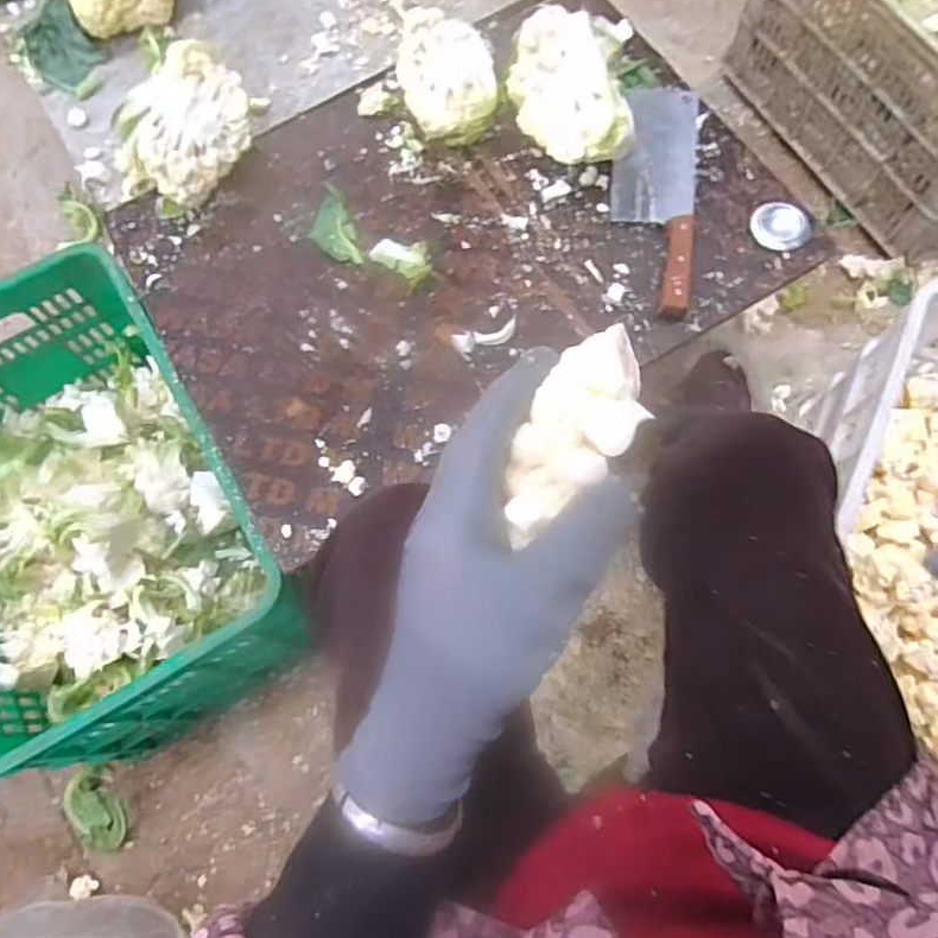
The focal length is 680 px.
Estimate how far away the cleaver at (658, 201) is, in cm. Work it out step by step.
Edges: (674, 87), (663, 317)
Real size ≈ 26.5 cm
Size in the image = sqrt((674 - 663)^2 + (317 - 87)^2) = 230 px
Distance = focal length * real size / size in the image = 680 * 26.5 / 230 = 78.3 cm
